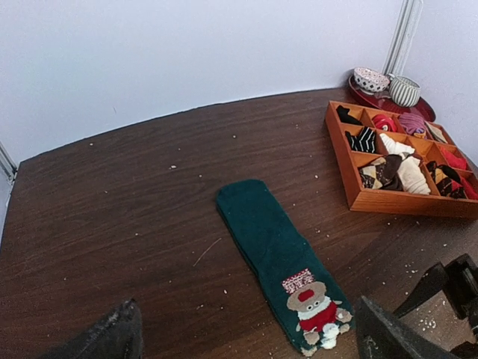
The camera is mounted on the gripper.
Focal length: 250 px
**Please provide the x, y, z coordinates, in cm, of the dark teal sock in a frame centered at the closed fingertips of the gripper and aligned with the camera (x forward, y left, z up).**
[18.6, -7.3, -8.5]

